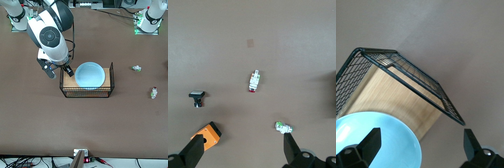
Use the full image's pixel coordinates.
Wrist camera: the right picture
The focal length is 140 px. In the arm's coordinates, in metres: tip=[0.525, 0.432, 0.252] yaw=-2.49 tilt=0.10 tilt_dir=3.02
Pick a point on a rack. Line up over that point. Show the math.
Rack: pixel (406, 75)
Spot straight below the gripper: (422, 103)
Error right in the picture ~ -0.024 m
Error up in the picture ~ 0.060 m
Picture right, in the arm's axes = (cos(yaw), sin(yaw)) = (cos(-2.49), sin(-2.49)) = (-0.795, -0.606)
Picture up, in the arm's axes = (-sin(yaw), cos(yaw)) = (0.606, -0.795)
Move = error right * picture right + error up * picture up = -0.024 * (-0.795, -0.606) + 0.060 * (0.606, -0.795) = (0.055, -0.033) m
New position = tip + move = (0.525, 0.432) + (0.055, -0.033) = (0.580, 0.399) m
Distance to move = sqrt(0.055**2 + (-0.033)**2) = 0.064 m
Lined up already (within 0.02 m)? 0.064 >= 0.02, so no
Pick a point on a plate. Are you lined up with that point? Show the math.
Plate: pixel (389, 147)
Spot straight below the gripper: (422, 103)
Error right in the picture ~ -0.066 m
Error up in the picture ~ -0.082 m
Picture right, in the arm's axes = (cos(yaw), sin(yaw)) = (cos(-2.49), sin(-2.49)) = (-0.795, -0.606)
Picture up, in the arm's axes = (-sin(yaw), cos(yaw)) = (0.606, -0.795)
Move = error right * picture right + error up * picture up = -0.066 * (-0.795, -0.606) + (-0.082) * (0.606, -0.795) = (0.003, 0.105) m
New position = tip + move = (0.525, 0.432) + (0.003, 0.105) = (0.528, 0.537) m
Distance to move = sqrt(0.003**2 + 0.105**2) = 0.105 m
Lined up (within 0.02 m)? 0.105 >= 0.02, so no
